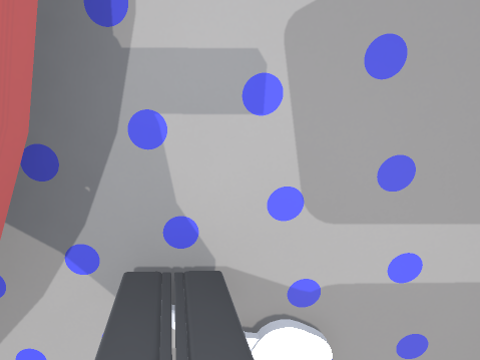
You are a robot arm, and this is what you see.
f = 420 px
* **sideways alignment to the key (centimetres; count right as positive):** 2.8
